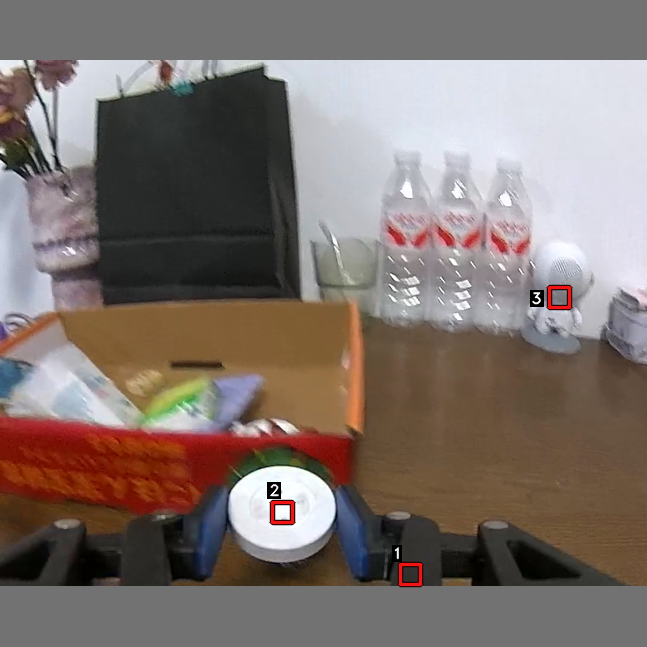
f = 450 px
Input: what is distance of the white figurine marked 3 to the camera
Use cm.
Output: That's 51.0 cm.
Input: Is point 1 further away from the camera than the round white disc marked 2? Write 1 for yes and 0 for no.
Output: 0
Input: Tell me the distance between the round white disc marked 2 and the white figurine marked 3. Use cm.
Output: approx 50.7 cm
